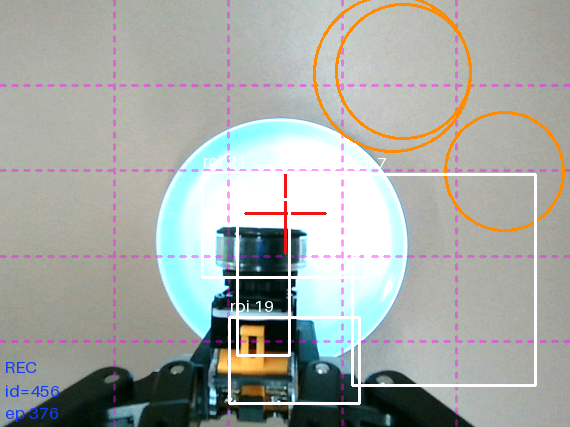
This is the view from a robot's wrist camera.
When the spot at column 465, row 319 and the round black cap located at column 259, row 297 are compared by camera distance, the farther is the spot at column 465, row 319.
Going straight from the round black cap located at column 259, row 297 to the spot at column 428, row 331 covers 21 cm.
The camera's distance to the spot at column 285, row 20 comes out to 27 cm.
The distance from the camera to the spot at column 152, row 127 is 29 cm.
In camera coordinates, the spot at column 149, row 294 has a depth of 30 cm.
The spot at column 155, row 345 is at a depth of 30 cm.
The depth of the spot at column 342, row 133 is 28 cm.
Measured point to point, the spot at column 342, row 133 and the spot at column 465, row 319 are 17 cm apart.
